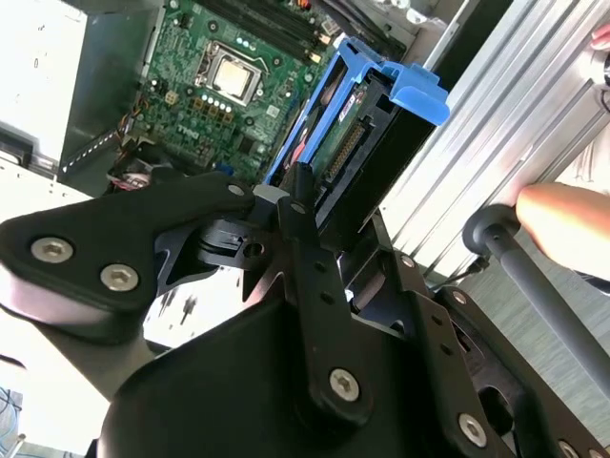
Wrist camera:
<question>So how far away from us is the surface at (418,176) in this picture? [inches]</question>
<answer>19.6 inches.</answer>
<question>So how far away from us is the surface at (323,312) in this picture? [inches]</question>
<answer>3.1 inches.</answer>
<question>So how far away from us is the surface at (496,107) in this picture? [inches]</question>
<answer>17.8 inches.</answer>
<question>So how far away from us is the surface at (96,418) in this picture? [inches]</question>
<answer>2.4 inches.</answer>
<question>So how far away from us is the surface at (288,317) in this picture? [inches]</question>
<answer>3.2 inches.</answer>
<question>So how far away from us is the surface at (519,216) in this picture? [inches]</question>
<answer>19.7 inches.</answer>
